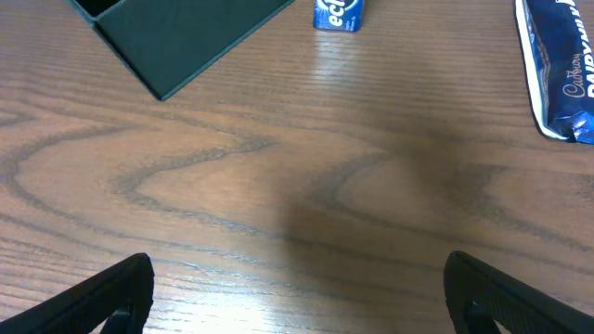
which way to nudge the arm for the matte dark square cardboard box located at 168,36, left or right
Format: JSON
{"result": "left"}

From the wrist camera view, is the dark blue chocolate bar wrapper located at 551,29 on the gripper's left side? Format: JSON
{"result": false}

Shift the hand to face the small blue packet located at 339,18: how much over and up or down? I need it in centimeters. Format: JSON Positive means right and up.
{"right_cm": 3.4, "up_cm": 7.9}

